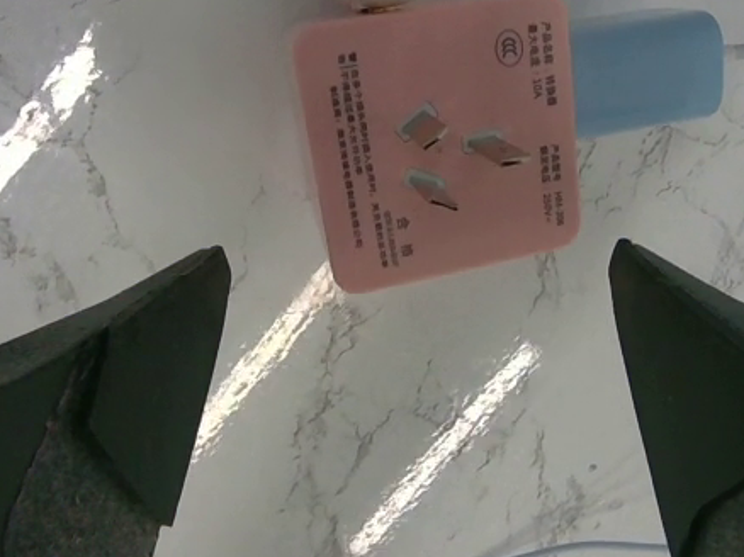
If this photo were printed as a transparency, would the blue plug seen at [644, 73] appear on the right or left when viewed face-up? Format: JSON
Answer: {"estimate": "right"}
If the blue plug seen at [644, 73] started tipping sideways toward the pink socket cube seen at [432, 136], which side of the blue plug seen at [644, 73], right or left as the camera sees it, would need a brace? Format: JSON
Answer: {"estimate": "left"}
